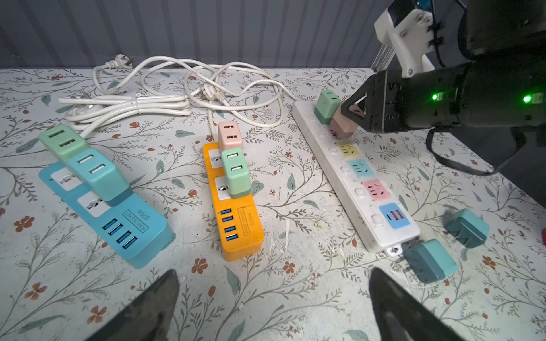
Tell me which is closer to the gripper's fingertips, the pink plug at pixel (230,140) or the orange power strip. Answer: the orange power strip
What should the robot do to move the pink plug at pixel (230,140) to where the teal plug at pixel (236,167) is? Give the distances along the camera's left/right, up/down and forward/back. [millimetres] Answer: right 12 millimetres; down 32 millimetres; back 25 millimetres
